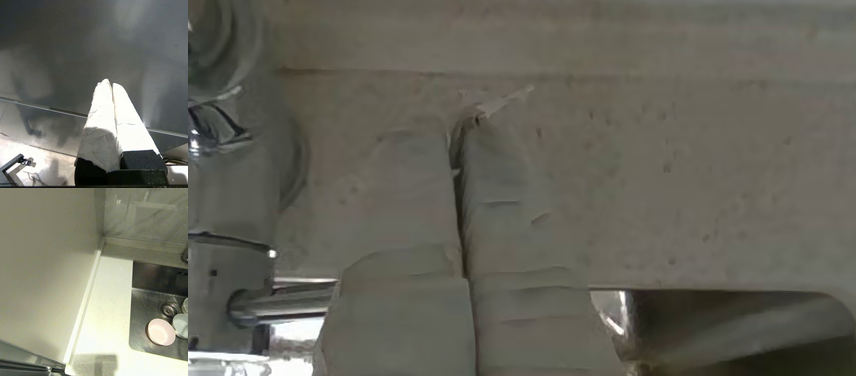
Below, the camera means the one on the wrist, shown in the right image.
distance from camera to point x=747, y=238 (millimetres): 291
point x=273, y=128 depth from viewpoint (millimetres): 207
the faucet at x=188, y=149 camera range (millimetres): 192
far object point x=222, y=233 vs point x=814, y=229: point x=814, y=229
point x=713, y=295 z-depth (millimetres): 291
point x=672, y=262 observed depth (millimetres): 283
